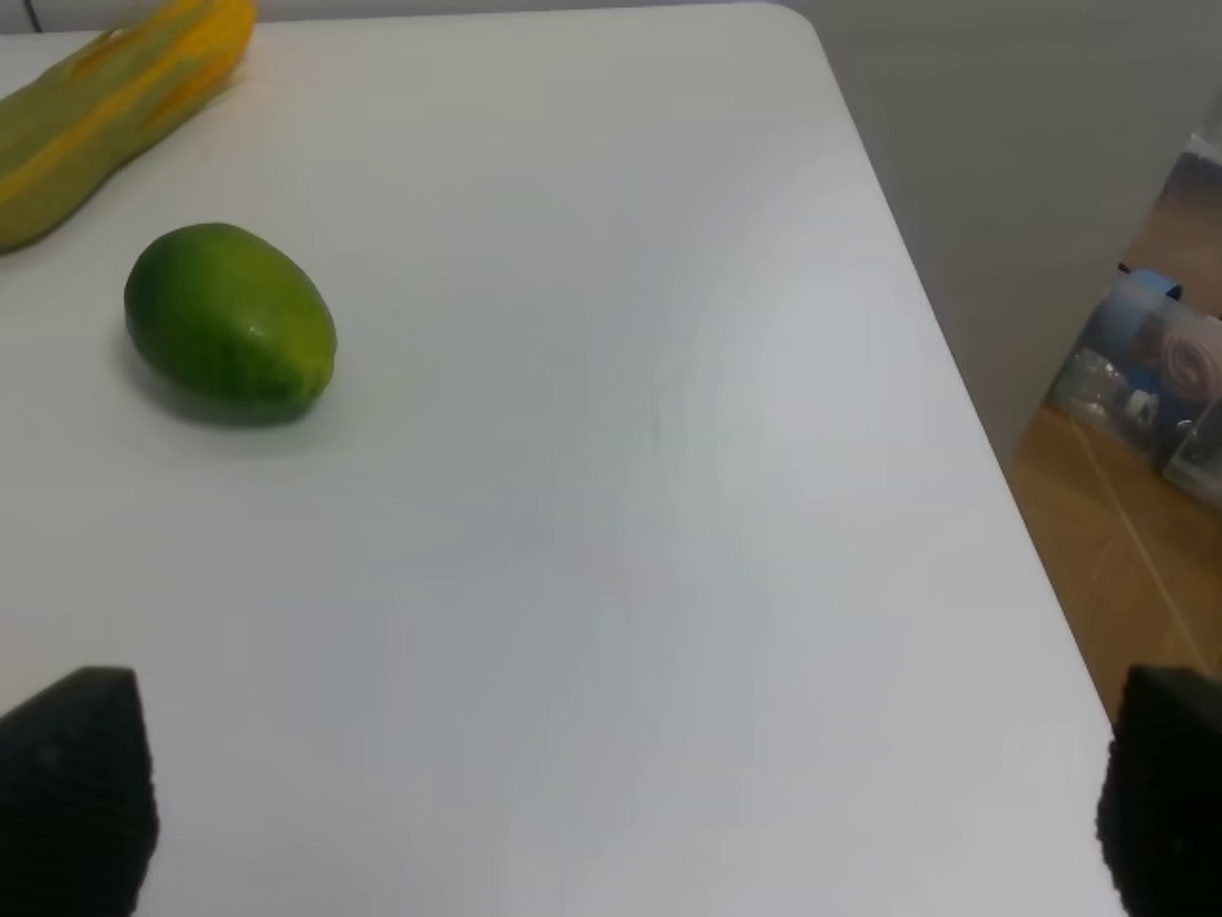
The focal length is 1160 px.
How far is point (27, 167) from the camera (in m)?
0.490
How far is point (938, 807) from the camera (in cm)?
36.8
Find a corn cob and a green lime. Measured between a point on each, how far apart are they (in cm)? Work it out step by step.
Corn cob: at (142, 77), depth ≈ 53.1 cm
Green lime: at (226, 316), depth ≈ 42.2 cm
Offset across the image ≈ 14.2 cm
Depth offset = 53.1 - 42.2 = 10.9 cm
Total distance = √(offset across the image² + depth offset²) = √(14.2² + 10.9²) = 17.9 cm
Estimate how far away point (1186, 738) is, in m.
0.108
